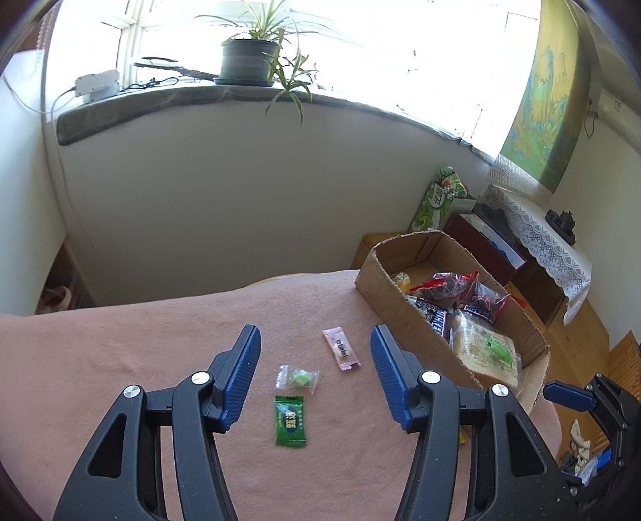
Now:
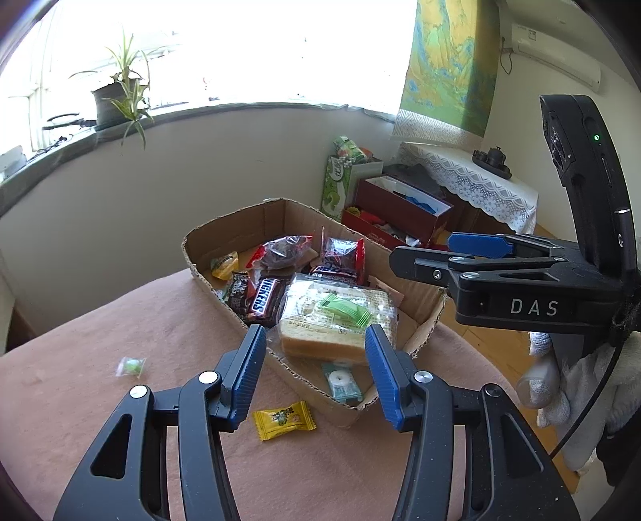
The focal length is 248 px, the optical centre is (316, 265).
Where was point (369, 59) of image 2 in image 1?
[467, 88]
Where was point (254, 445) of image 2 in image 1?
hidden
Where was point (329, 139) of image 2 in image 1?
[436, 165]
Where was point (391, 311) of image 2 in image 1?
[518, 356]
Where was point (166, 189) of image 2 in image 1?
[283, 169]
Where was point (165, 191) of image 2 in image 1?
[281, 171]
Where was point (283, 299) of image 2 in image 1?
[459, 334]
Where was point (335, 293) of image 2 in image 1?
[488, 334]
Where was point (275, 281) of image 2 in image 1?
[445, 313]
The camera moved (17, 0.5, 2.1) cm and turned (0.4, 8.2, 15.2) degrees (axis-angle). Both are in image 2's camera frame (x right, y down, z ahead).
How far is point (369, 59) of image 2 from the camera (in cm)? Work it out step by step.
Same point in image 1: (467, 88)
Lens distortion: too large to triangulate
Estimated depth ≈ 139.7 cm
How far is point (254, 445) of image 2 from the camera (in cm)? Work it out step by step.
Same point in image 1: hidden, so can't triangulate
Estimated depth ≈ 15.8 cm
